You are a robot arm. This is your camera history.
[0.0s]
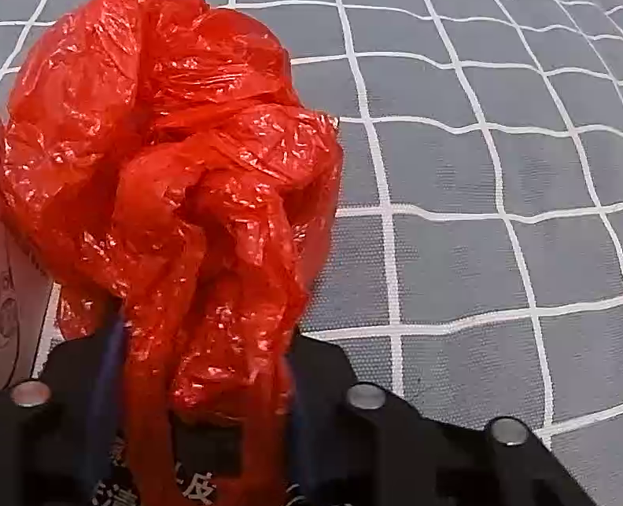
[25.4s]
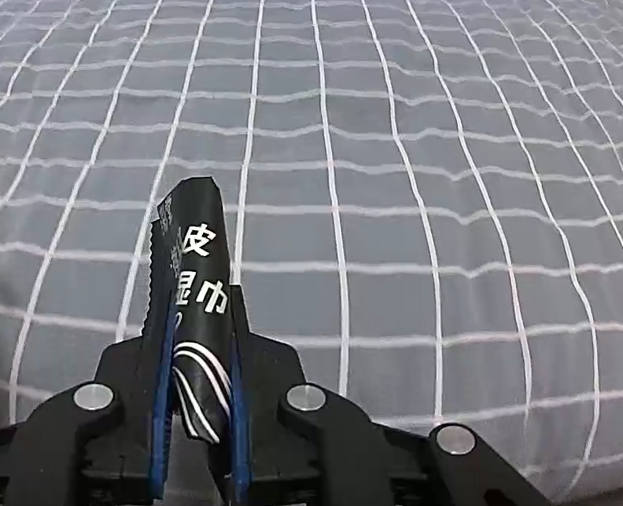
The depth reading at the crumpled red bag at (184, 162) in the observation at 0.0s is 0.09 meters.
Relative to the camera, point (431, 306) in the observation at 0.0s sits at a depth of 0.14 meters.
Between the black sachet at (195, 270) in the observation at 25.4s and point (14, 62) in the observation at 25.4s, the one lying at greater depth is point (14, 62) in the observation at 25.4s.
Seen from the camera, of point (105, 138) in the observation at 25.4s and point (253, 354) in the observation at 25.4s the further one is point (105, 138) in the observation at 25.4s.
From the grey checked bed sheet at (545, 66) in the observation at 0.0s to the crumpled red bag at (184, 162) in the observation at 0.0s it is 0.20 meters.
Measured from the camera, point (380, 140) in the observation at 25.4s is 0.30 meters away.
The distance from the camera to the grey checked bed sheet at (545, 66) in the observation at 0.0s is 0.21 meters.
